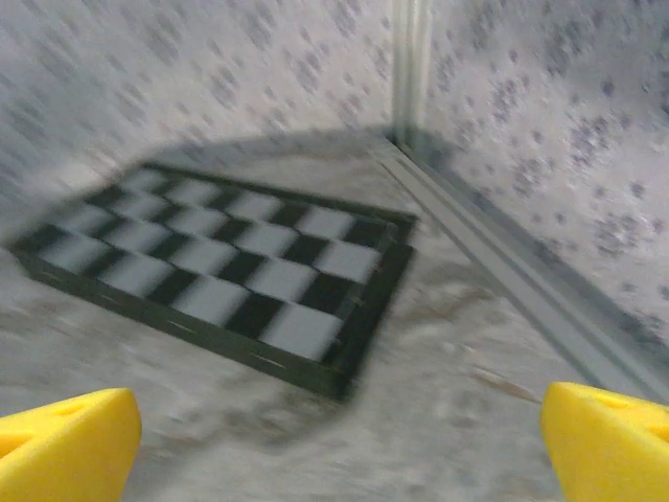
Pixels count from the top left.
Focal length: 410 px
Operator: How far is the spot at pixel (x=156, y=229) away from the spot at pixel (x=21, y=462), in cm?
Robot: Approx. 35.4cm.
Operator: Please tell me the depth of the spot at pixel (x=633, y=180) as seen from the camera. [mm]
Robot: Approx. 324mm.
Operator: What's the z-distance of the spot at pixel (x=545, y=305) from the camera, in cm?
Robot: Approx. 34.7cm.
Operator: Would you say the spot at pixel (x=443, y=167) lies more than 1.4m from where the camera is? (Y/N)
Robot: N.
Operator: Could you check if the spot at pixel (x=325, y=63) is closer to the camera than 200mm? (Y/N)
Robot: N.
